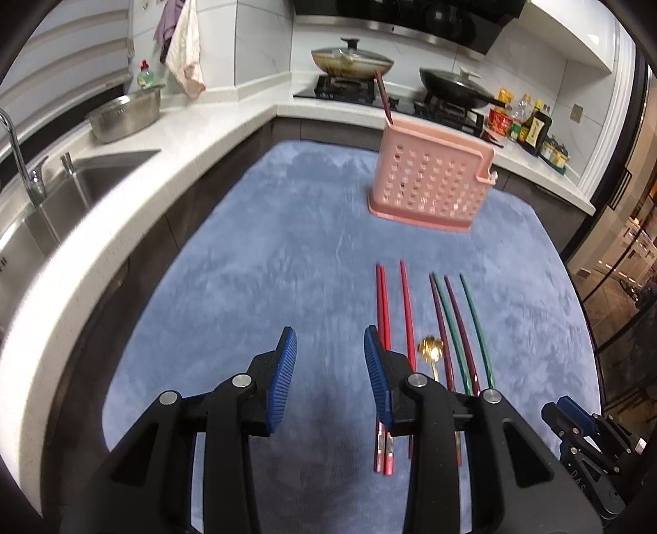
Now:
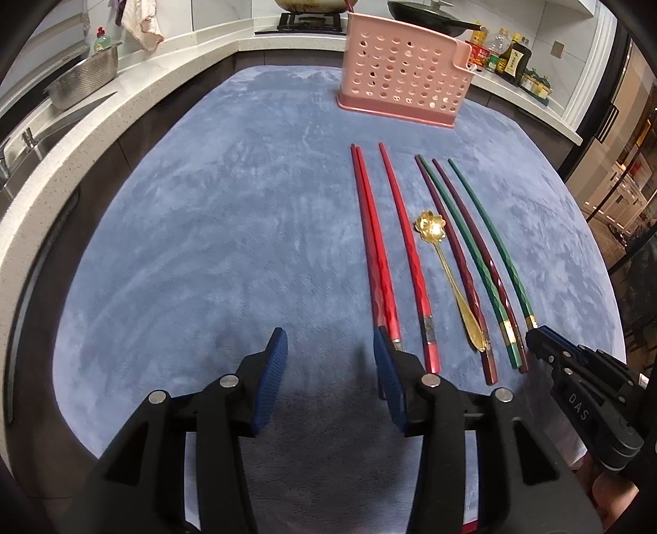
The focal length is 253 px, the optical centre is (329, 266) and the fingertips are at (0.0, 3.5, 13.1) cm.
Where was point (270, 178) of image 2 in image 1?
[308, 295]
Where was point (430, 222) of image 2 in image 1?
[430, 347]
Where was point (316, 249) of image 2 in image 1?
[341, 366]
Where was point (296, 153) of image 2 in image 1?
[330, 269]
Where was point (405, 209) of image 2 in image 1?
[413, 332]
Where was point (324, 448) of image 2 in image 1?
[333, 499]
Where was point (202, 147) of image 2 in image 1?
[247, 246]
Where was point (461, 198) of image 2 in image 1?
[462, 316]
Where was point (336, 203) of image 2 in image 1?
[359, 325]
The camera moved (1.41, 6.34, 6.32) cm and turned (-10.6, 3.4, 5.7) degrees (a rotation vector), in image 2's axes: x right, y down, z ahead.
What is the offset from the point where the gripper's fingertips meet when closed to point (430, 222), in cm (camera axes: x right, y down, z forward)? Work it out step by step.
Same point in image 1: (430, 347)
Lens distortion: too large to triangulate
Depth by eye ≈ 19.3 cm
Right of the camera ≈ 8.2 cm
Down from the camera ≈ -3.6 cm
From the fingertips = (right, down, depth) - fingertips = (8.2, -3.6, 19.3) - (0.0, 3.5, 13.1) = (8.2, -7.1, 6.2) cm
Between the fingers? no
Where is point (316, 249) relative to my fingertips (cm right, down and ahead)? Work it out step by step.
Same point in image 1: (341, 366)
Lens distortion: too large to triangulate
Depth by eye ≈ 18.1 cm
Right of the camera = (x - centre x) × depth / focal length = (316 - 329) × 18.1 / 253 = -0.9 cm
Down from the camera = (y - centre y) × depth / focal length = (249 - 266) × 18.1 / 253 = -1.2 cm
From the fingertips = (right, down, depth) - fingertips = (-0.9, -1.2, 18.1) - (0.0, 3.5, 13.1) = (-0.9, -4.7, 5.0) cm
Between the fingers? no
